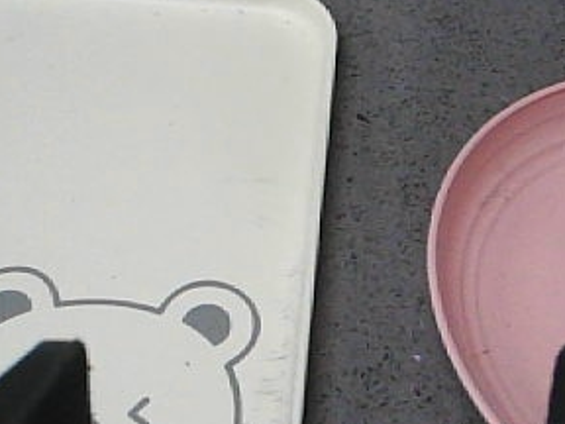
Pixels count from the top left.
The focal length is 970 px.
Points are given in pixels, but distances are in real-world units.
[request] The spot at <114, 128> from the spot at <73, 301>, distance?
[reply] 3.2 in
[request] whether the spot at <116, 334> is farther from the viewer than the spot at <61, 110>
[reply] No
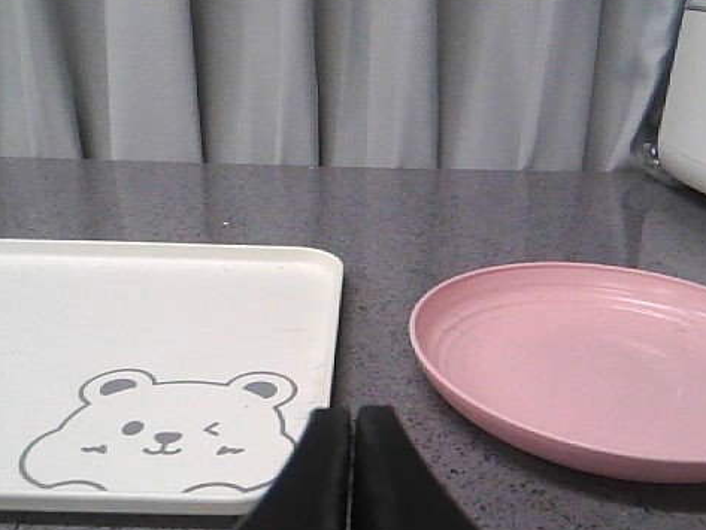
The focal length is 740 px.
[request] The spot at <657, 414> from the spot at <238, 118>, distance?
[reply] 22.7 in
[request] whether the spot at <238, 118> is farther from the viewer than the spot at <467, 511>
[reply] Yes
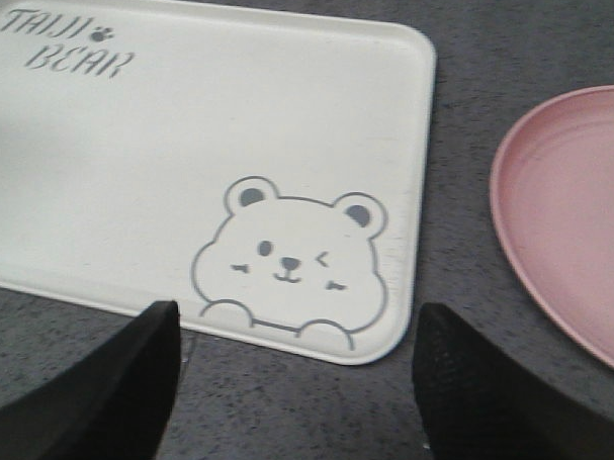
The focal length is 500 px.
[request] The spot at <201, 133> from the spot at <72, 147>, distance?
[reply] 3.6 in
[request] whether the spot at <90, 431> is farther from the viewer than the spot at <7, 60>
[reply] No
